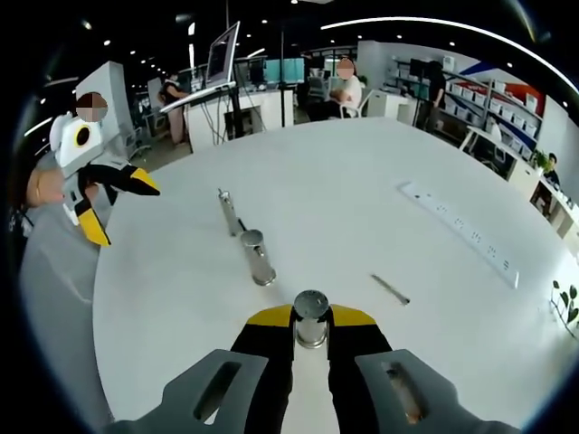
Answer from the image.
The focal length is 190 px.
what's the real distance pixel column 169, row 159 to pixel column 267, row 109 1.854 meters.
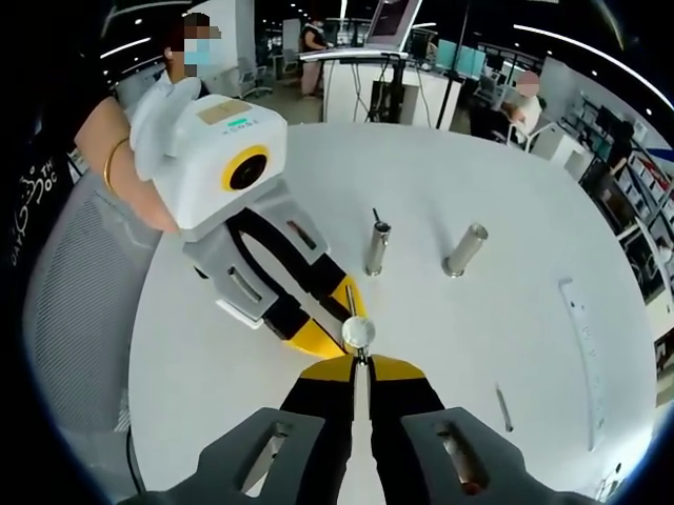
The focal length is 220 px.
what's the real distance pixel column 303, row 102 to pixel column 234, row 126 3.519 meters.
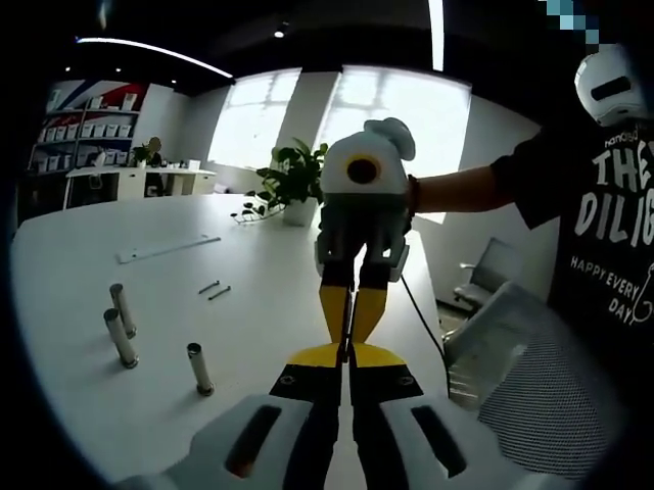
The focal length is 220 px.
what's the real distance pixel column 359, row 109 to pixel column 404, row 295 2.645 meters.
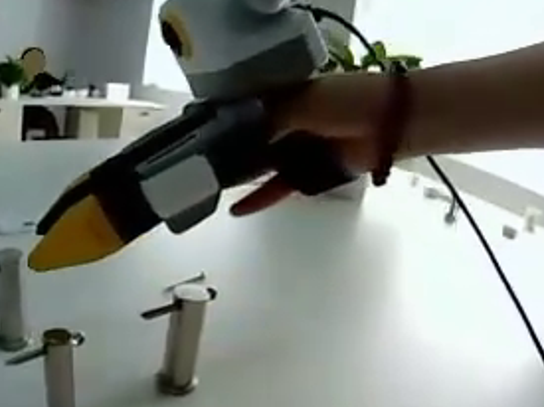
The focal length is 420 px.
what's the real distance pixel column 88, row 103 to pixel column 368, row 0 2.252 meters.
